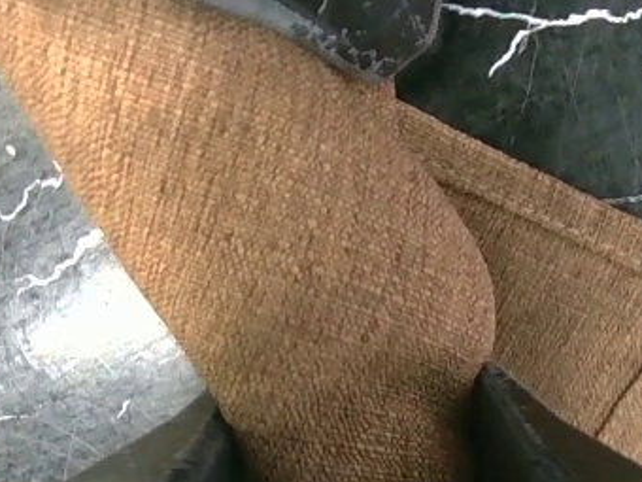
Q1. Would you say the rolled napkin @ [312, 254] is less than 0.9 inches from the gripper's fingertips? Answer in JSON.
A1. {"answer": false}

